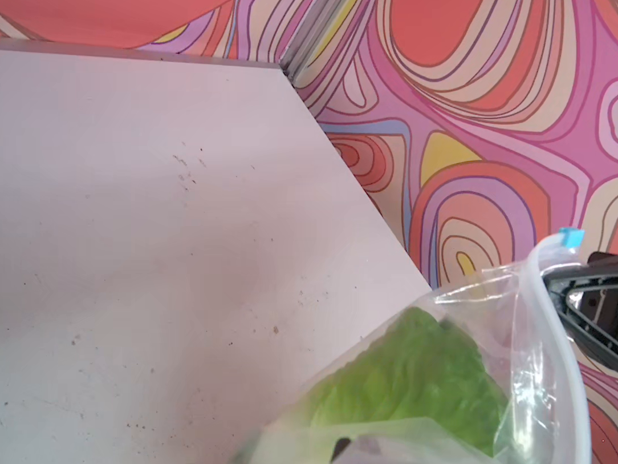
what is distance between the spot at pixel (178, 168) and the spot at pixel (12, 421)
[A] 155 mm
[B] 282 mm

B

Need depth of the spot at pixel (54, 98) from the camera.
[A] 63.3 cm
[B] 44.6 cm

B

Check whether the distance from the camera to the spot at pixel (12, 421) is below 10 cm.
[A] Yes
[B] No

B

